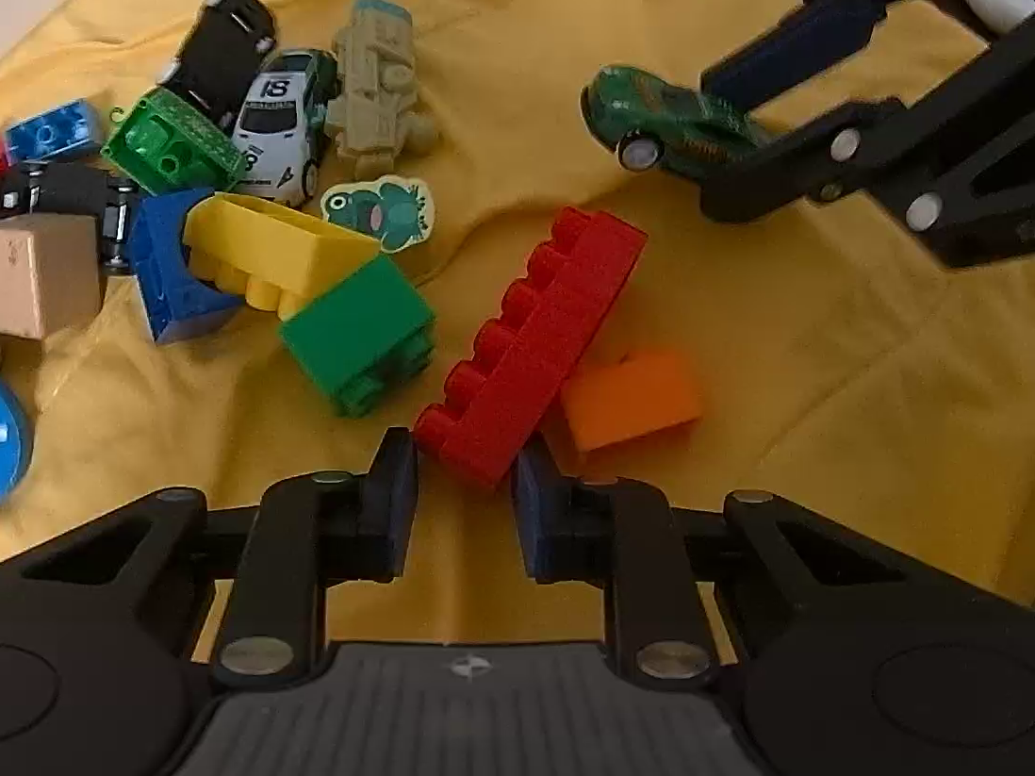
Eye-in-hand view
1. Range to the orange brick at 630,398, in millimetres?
150 millimetres
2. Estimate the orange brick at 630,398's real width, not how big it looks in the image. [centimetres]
1.8 centimetres
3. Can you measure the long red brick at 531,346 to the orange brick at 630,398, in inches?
1.1 inches
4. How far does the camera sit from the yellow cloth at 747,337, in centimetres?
16.9 centimetres
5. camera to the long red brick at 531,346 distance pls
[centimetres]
13.9 centimetres
